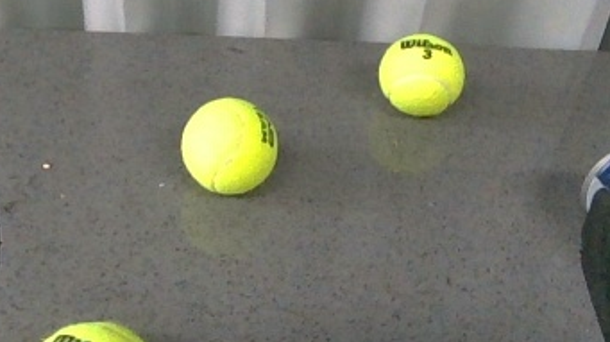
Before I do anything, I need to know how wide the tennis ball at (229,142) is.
6.6 centimeters.
